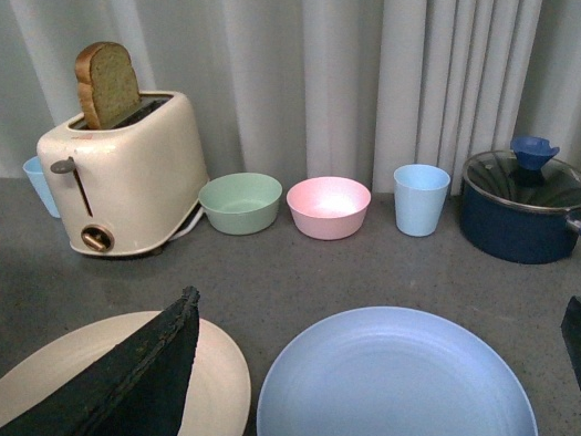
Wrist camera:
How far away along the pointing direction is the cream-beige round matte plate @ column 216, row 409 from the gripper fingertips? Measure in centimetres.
About 16.1 centimetres.

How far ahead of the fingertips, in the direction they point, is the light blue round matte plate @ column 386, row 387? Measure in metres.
About 0.191 metres.

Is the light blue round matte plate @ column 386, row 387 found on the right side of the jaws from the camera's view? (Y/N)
Y.

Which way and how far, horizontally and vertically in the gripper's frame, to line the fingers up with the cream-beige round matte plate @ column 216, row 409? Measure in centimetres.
Left by 11.5 centimetres; down by 26.4 centimetres.

